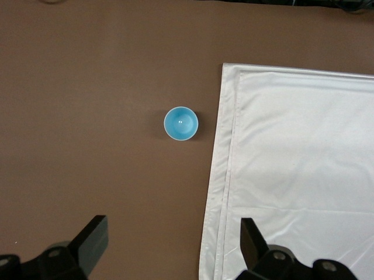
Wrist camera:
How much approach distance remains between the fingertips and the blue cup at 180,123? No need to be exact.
44 centimetres.
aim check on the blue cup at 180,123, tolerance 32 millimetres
No.
